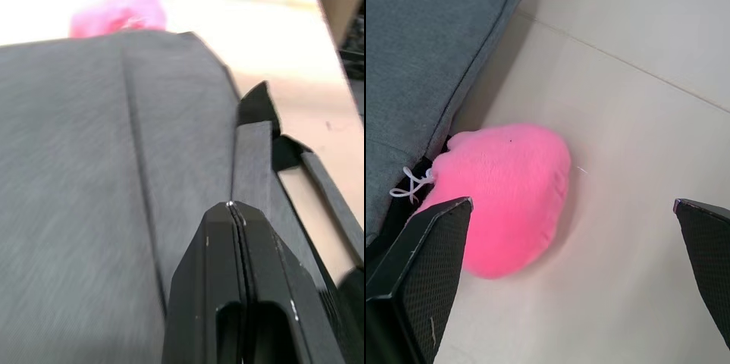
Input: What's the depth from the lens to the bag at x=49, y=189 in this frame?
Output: 147 millimeters
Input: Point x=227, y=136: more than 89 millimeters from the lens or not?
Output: yes
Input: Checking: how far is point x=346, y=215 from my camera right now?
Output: 184 millimeters
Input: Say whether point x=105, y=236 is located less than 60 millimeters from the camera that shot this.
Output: no
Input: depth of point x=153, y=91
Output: 205 millimeters
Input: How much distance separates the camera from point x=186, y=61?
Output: 238 millimeters
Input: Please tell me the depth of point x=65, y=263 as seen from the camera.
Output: 120 millimeters
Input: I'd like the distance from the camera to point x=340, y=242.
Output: 174 millimeters
